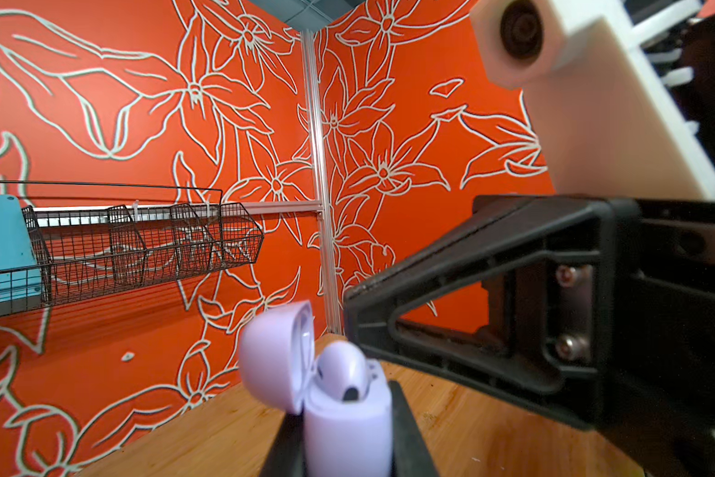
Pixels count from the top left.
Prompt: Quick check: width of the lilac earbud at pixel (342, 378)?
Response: About 1.3cm.

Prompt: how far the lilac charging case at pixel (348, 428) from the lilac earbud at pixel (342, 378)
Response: About 0.9cm.

